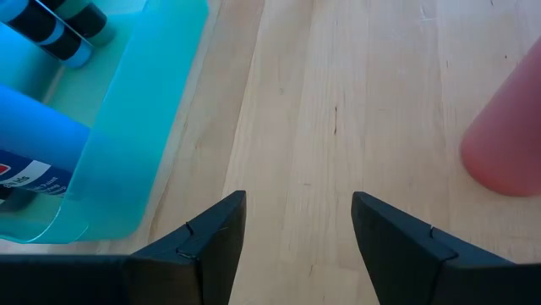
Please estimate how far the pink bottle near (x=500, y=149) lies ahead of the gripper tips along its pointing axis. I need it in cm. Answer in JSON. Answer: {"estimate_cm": 2.2}
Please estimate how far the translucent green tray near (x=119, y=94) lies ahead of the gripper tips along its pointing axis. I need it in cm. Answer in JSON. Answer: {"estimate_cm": 7.5}
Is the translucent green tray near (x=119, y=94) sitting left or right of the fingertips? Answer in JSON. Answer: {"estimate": "left"}
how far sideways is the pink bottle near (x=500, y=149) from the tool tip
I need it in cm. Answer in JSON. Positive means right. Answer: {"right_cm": 9.5}
